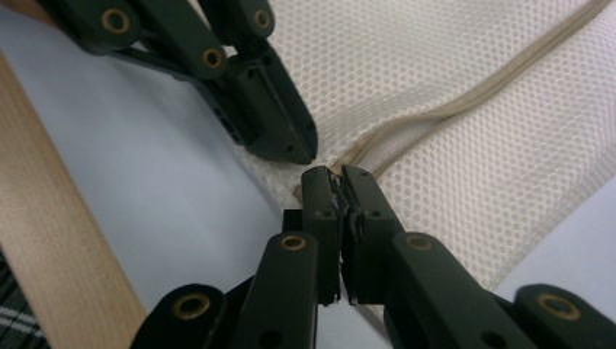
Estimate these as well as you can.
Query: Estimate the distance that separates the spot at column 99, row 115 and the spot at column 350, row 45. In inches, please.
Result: 4.1 inches.
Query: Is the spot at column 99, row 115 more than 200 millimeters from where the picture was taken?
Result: No.
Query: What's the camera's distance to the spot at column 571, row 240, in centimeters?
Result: 14.7 centimeters.
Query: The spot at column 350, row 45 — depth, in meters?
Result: 0.140 meters.
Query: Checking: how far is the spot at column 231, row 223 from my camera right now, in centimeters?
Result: 11.2 centimeters.
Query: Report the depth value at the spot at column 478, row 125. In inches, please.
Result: 5.3 inches.
